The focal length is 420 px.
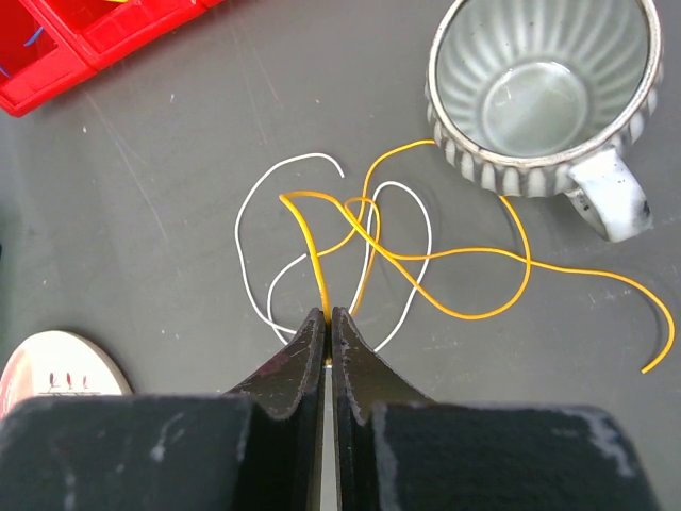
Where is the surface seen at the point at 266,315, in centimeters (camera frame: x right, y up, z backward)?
(-5.5, -4.2, -31.1)

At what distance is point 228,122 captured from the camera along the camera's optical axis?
1.062 feet

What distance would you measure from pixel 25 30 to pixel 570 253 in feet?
1.712

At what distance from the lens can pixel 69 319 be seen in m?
0.406

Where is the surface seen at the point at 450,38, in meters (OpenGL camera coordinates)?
(0.050, 0.101, -0.189)

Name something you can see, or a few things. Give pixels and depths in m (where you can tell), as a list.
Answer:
- ribbed grey mug [543,85]: 0.230 m
- yellow cable [310,240]
- white cable [236,234]

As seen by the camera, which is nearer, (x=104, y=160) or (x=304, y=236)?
(x=304, y=236)

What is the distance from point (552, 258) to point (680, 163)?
75 millimetres

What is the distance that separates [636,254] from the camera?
21.6cm

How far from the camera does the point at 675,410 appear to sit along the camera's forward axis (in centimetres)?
21.0

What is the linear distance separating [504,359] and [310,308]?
0.131 m

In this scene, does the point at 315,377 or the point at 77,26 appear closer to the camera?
the point at 315,377

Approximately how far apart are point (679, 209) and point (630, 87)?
0.238ft

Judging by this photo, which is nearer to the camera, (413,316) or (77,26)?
(413,316)

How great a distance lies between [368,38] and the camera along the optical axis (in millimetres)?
275

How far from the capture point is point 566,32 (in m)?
0.214

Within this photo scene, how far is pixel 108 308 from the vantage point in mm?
383

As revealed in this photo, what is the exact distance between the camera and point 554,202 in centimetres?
23.2
